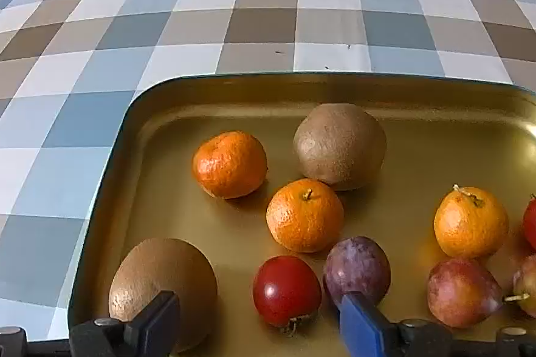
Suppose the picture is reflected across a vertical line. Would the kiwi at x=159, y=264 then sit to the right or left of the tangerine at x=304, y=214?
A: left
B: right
B
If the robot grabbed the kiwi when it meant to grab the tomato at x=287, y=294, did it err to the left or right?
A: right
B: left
B
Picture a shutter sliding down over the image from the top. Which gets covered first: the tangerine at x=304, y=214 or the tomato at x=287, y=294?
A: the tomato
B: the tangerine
B
